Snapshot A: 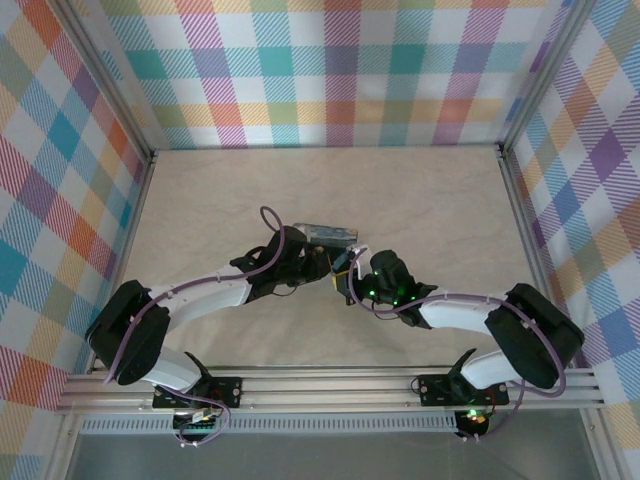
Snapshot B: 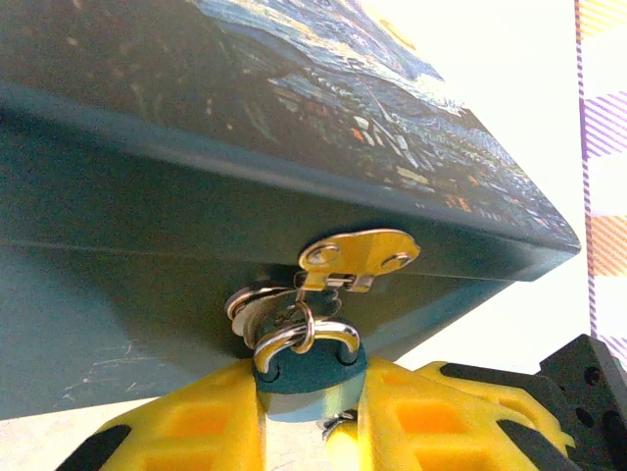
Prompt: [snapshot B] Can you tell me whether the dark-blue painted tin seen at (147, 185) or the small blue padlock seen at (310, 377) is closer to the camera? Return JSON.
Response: {"result": "dark-blue painted tin"}

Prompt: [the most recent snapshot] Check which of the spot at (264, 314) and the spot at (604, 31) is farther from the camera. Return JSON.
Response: {"result": "spot at (604, 31)"}

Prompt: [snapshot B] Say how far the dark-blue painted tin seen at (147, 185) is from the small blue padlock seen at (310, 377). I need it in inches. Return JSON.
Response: {"result_in": 2.1}

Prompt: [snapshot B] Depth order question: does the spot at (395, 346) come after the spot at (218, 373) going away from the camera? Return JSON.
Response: {"result": true}

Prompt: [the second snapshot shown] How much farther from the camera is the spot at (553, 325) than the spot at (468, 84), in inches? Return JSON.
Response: {"result_in": 4.0}

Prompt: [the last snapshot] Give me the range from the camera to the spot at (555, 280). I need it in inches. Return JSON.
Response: {"result_in": 17.3}

